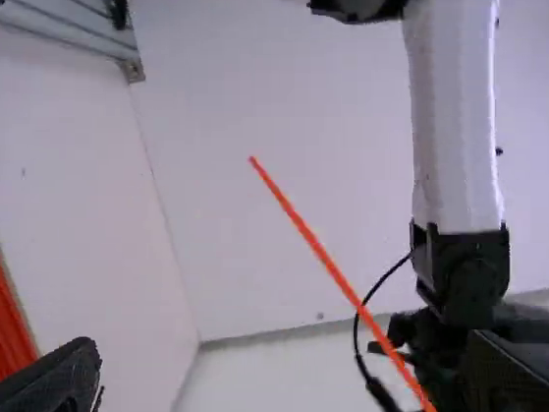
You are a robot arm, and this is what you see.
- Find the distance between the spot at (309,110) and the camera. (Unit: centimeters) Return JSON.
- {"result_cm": 79.3}
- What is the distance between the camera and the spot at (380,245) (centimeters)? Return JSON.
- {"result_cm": 85.5}
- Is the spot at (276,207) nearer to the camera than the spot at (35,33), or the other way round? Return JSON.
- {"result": "spot at (35,33)"}
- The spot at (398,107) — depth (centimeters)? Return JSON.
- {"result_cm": 78.2}
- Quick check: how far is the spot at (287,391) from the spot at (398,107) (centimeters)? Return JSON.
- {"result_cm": 61.0}
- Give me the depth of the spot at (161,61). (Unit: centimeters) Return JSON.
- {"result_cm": 78.6}
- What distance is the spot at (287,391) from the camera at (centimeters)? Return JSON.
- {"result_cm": 74.8}
